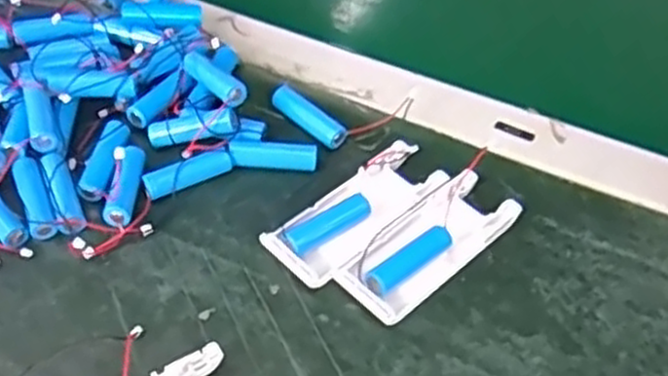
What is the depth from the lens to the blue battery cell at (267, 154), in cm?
43.1
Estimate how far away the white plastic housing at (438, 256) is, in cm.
39.7
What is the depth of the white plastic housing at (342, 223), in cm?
40.6
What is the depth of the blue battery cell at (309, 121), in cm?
44.6
